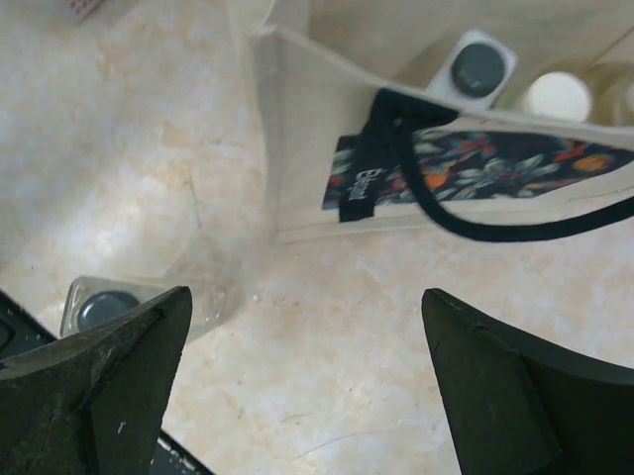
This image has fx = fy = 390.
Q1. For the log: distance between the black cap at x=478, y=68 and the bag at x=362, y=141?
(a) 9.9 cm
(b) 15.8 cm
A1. a

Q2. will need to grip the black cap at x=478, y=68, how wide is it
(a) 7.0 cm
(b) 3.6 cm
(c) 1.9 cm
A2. b

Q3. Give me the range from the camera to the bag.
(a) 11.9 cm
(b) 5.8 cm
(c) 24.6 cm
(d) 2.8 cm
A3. c

